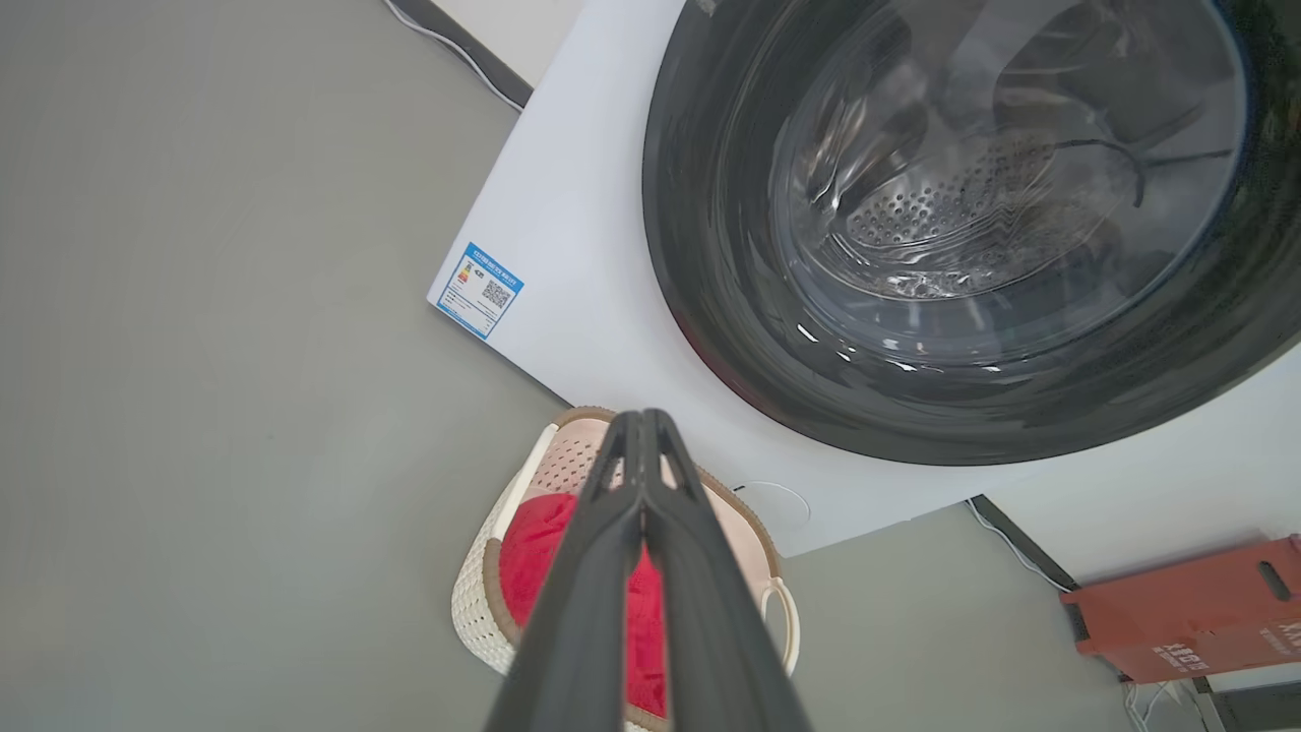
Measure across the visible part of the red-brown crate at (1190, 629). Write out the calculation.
Real size: about 33.7 cm
Edges: (1180, 562), (1197, 677)
Size in pixels = sqrt((1197 - 1180)^2 + (677 - 562)^2) = 116 px
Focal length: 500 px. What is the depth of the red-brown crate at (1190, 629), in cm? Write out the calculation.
Depth = focal length * real size / size in pixels = 500 * 33.7 / 116 = 145.3 cm
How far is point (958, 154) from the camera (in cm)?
39.5
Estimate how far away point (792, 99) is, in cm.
36.8
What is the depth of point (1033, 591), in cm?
149.3
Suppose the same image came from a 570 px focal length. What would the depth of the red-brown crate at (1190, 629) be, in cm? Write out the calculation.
Depth = focal length * real size / size in pixels = 570 * 33.7 / 116 = 165.6 cm
